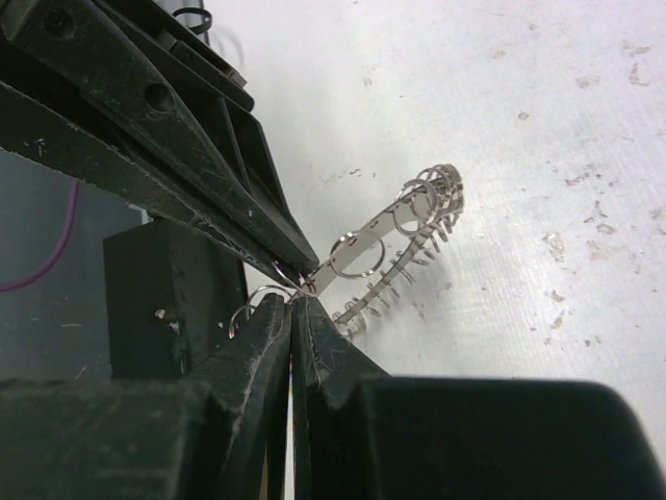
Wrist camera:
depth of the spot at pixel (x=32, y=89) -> About 13.0 centimeters from the camera.
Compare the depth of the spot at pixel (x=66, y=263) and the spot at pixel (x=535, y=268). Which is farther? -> The spot at pixel (x=66, y=263), by depth.
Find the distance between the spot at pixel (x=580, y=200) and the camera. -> I'd estimate 31.9 centimeters.
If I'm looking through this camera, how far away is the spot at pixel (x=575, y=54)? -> Close to 34.7 centimeters.
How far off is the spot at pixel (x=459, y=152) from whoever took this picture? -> Around 35.0 centimeters.
